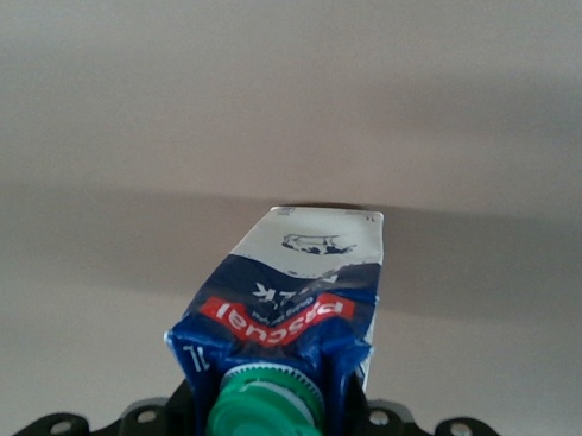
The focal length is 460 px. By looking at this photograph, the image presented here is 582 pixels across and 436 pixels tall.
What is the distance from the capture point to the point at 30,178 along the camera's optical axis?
0.326 m

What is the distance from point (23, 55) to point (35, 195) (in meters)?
0.096

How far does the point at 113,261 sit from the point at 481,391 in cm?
30.6

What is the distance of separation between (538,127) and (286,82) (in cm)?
15.7

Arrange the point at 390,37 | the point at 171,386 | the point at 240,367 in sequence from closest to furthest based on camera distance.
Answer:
the point at 240,367 → the point at 390,37 → the point at 171,386

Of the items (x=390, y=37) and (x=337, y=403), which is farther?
(x=390, y=37)

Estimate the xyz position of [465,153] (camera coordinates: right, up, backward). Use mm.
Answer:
(110, 41, -286)

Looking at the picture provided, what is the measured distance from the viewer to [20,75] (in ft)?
0.970

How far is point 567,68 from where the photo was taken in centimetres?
25.9

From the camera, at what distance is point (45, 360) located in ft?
1.301

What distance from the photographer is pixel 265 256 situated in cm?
20.7

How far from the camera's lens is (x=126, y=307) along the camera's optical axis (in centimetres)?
36.4

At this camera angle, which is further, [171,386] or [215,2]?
[171,386]

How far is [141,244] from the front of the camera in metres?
0.339

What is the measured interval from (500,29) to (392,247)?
151 mm

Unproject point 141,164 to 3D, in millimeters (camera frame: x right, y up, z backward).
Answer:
(-100, 36, -312)

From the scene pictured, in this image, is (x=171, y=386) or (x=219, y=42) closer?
(x=219, y=42)

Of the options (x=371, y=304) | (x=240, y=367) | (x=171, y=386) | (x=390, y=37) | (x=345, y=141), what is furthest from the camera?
(x=171, y=386)

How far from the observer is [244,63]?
278 mm

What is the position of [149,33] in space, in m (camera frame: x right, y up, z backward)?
(-0.085, 0.110, -0.277)

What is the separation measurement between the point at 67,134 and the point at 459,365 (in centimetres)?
33.2

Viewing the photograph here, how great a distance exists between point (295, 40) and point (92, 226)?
0.195 meters

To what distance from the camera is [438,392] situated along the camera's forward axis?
1.211ft
